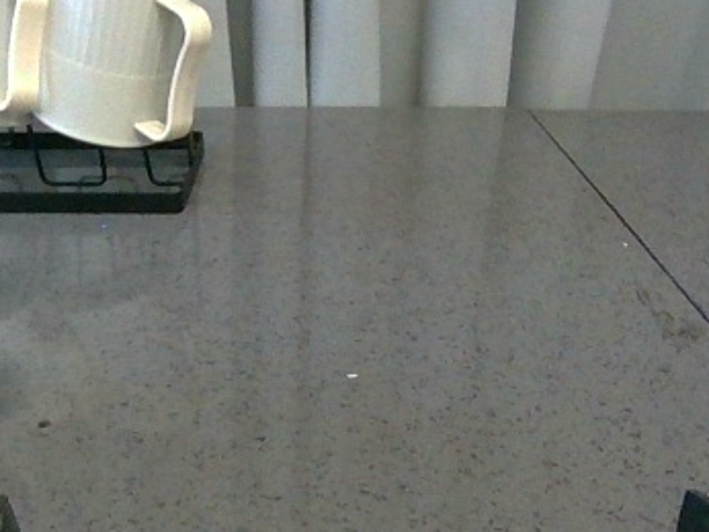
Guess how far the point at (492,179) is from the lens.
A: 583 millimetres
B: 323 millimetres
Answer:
A
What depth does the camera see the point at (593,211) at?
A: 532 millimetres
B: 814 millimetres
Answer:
A
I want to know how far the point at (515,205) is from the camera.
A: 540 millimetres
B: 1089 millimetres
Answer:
A
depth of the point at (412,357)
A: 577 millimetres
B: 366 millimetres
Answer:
B
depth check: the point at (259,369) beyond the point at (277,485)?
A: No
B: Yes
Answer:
B
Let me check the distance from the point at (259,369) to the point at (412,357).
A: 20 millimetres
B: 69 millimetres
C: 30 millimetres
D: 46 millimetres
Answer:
B
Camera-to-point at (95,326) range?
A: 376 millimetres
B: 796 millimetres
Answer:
A
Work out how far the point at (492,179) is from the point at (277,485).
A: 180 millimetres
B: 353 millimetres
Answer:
B
